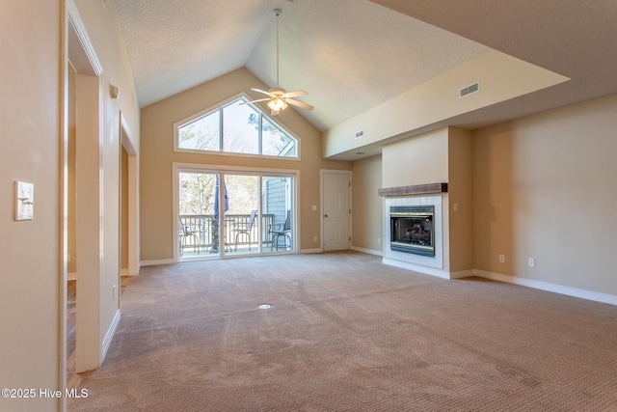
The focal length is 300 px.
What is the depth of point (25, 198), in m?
1.005
